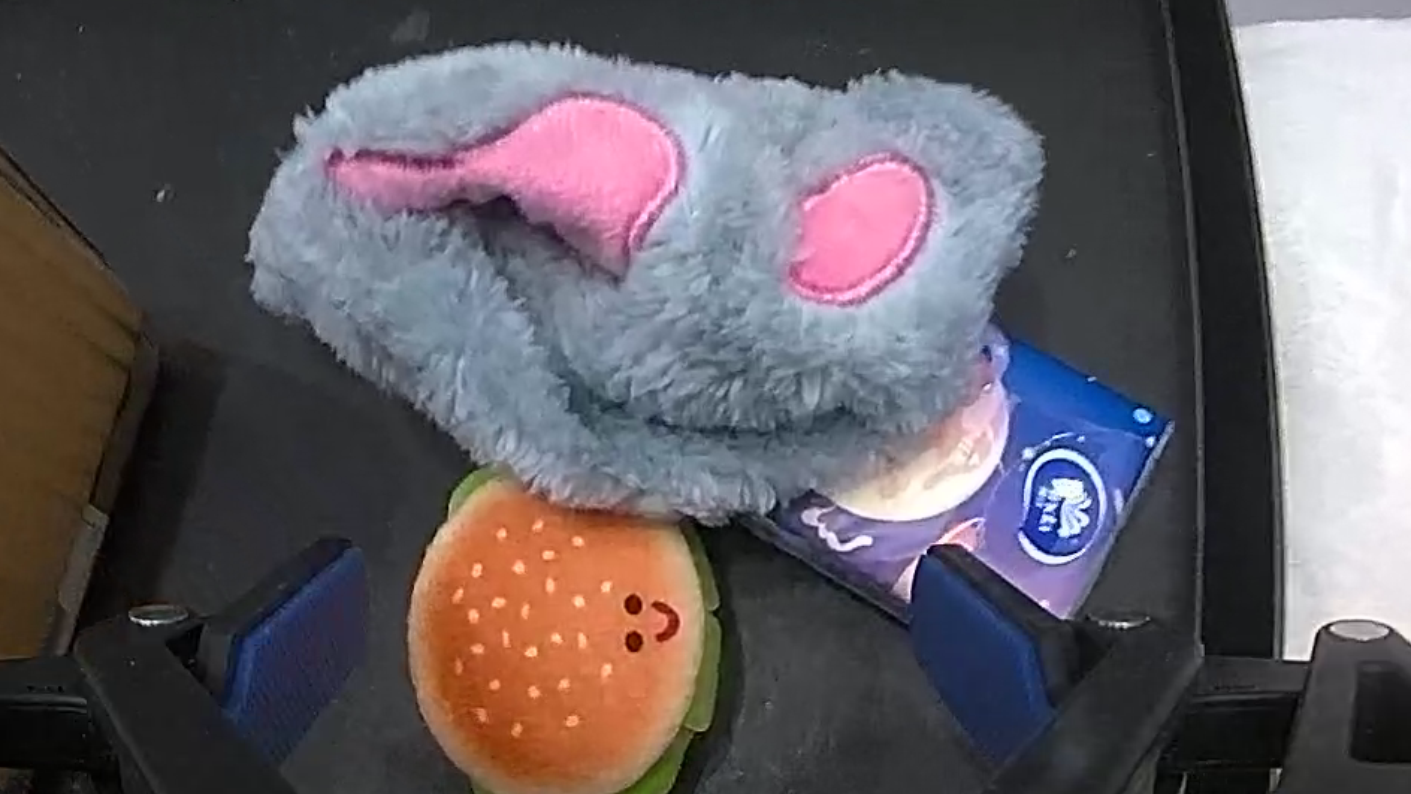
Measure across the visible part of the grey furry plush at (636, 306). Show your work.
True size ≈ 6.3 cm
Opposite edges: (621, 507), (656, 67)
Size in pixels = √((656 - 621)² + (507 - 67)²) = 441 px
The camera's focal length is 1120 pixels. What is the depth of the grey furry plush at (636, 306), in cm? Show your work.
Depth = focal length × true size / size in pixels = 1120 × 6.3 / 441 = 16.0 cm
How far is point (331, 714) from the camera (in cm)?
19.1
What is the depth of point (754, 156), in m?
0.150
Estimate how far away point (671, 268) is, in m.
0.146
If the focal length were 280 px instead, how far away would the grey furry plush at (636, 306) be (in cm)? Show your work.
Depth = focal length × true size / size in pixels = 280 × 6.3 / 441 = 4.0 cm
